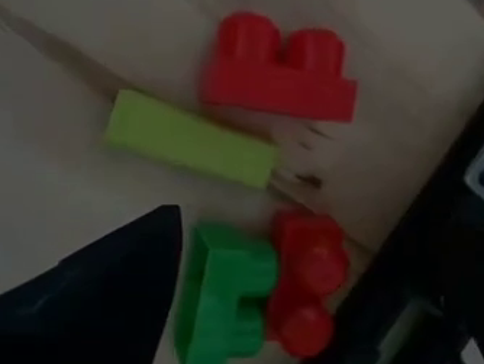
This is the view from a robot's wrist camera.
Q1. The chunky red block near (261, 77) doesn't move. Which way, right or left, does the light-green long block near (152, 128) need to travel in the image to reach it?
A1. Right.

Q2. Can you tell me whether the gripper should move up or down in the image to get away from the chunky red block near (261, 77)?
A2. Down.

